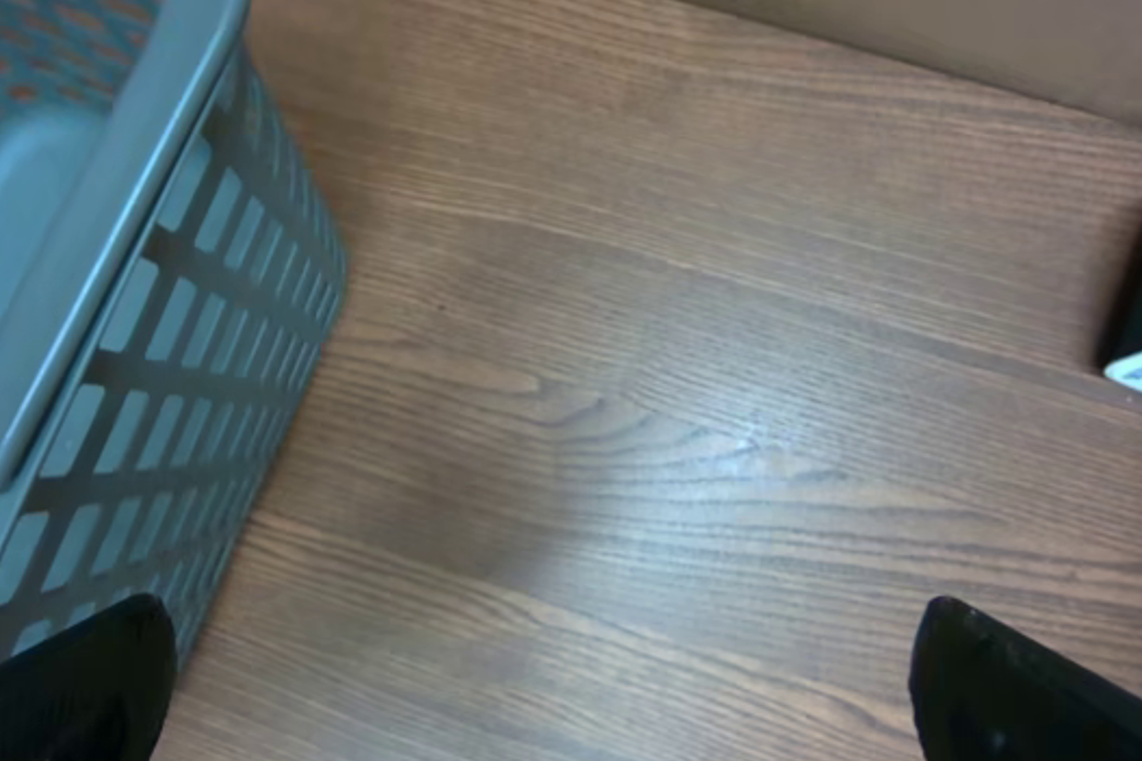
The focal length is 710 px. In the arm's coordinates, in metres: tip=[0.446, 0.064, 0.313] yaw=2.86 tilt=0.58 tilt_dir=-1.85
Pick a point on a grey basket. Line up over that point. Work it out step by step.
Grey basket: at (87, 324)
Going straight down, the gripper lands at: (527, 511)
Gap right in the picture ≈ -0.096 m
Gap up in the picture ≈ 0.052 m
Picture right, in the arm's axes = (cos(yaw), sin(yaw)) = (cos(2.86), sin(2.86)) = (-0.961, 0.278)
Picture up, in the arm's axes = (-sin(yaw), cos(yaw)) = (-0.278, -0.961)
Move = gap right · picture right + gap up · picture up = -0.096 · (-0.961, 0.278) + 0.052 · (-0.278, -0.961) = (0.078, -0.077) m
New position = tip + move = (0.446, 0.064) + (0.078, -0.077) = (0.524, -0.013) m
Distance to move = √(0.078² + (-0.077)²) = 0.110 m
Already lined up (within 0.02 m)? 0.110 ≥ 0.02, so no
